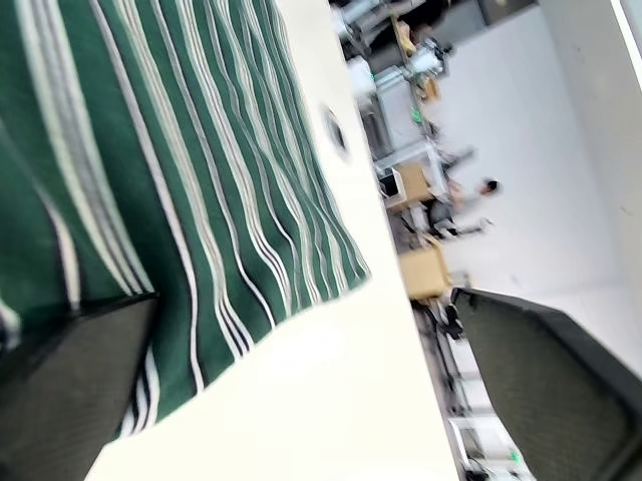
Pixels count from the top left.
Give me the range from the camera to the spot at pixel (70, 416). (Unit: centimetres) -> 6 cm
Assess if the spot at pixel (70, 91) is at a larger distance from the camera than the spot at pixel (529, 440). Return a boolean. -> True
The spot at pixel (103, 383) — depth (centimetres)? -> 7 cm
